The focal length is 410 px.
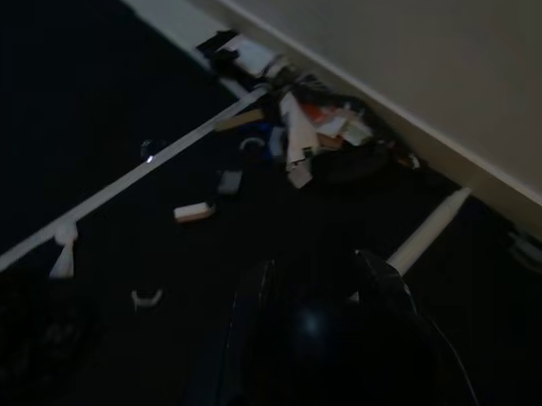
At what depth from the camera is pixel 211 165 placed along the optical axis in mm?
1018

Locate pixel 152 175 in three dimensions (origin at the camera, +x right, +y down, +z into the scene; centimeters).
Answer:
(-29.5, -6.7, 101.1)

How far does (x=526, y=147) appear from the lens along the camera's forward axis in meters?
0.757

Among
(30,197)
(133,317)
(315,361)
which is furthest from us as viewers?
(30,197)

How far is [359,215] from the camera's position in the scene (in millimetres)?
920

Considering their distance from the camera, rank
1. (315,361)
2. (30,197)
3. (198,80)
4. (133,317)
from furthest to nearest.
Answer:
(198,80)
(30,197)
(133,317)
(315,361)

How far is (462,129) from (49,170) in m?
0.982

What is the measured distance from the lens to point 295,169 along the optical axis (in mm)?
975

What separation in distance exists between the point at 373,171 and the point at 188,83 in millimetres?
602

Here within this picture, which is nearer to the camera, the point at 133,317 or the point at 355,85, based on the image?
the point at 133,317

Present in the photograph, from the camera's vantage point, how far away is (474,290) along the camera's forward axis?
811 millimetres

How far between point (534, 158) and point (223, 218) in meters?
0.640

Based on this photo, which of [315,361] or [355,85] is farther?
[355,85]

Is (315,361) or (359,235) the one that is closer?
(315,361)

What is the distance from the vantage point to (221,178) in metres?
0.989

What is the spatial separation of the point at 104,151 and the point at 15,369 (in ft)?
1.759

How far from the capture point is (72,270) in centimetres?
89.0

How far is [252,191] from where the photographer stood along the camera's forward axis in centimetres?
97.1

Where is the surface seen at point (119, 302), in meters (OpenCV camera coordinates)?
(-0.315, 0.207, 0.849)

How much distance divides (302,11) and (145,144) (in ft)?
1.724

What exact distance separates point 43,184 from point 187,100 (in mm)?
431

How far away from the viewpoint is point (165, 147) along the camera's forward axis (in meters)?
1.057

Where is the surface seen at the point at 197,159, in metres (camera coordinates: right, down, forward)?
(-0.187, -0.109, 1.032)
